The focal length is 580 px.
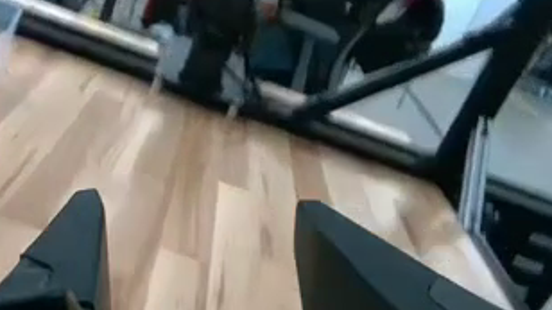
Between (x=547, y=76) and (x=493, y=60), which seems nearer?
(x=493, y=60)

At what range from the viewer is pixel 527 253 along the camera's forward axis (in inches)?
35.70

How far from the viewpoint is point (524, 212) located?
88.4 centimetres

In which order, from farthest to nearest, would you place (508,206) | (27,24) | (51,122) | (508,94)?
1. (508,206)
2. (508,94)
3. (27,24)
4. (51,122)

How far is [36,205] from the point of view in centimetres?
44.8

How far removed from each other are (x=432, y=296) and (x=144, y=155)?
54.3 centimetres

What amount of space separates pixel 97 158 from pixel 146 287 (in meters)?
0.176

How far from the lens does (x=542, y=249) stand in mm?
906

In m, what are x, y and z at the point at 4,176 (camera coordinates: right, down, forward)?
(-0.228, 0.019, 0.463)

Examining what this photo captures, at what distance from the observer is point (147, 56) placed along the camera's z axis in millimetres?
814

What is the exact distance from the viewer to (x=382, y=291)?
0.073 metres

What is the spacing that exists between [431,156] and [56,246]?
2.721 ft

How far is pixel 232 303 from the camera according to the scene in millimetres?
447

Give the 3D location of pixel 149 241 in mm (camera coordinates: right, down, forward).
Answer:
(-104, 70, 471)

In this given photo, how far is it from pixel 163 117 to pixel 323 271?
0.622 metres

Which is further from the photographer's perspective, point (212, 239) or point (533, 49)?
point (533, 49)

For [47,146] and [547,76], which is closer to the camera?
[47,146]

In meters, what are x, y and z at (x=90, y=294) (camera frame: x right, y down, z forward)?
(-0.021, 0.016, 0.063)

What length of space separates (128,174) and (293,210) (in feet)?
0.582

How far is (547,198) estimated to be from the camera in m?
0.943

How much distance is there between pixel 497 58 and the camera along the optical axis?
791mm

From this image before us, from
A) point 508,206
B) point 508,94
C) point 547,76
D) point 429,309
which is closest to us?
point 429,309

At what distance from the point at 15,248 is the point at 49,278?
0.370 m
